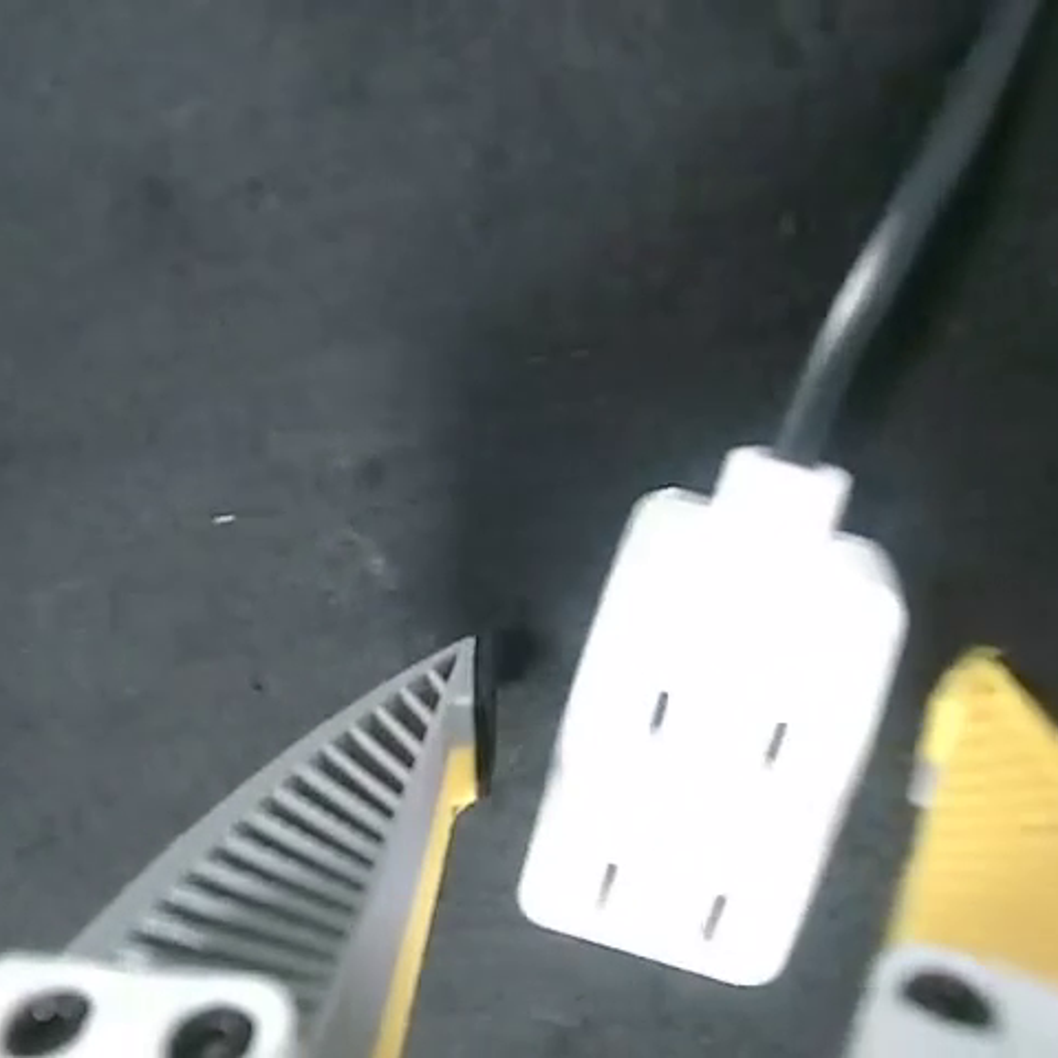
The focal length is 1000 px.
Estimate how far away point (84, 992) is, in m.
0.07
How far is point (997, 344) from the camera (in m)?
0.10
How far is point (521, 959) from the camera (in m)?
0.14
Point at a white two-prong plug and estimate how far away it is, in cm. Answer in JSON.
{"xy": [741, 655], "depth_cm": 9.5}
